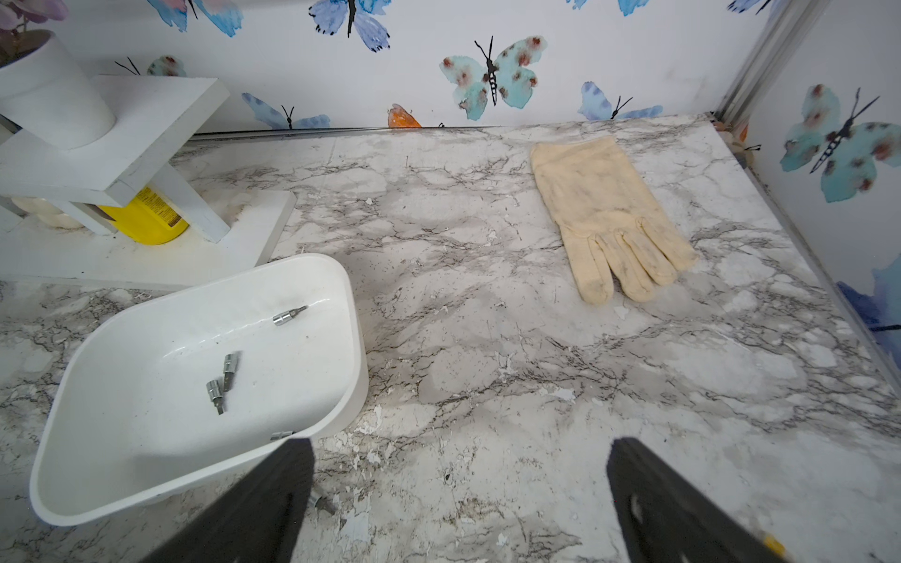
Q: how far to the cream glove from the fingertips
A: About 35.2 centimeters.
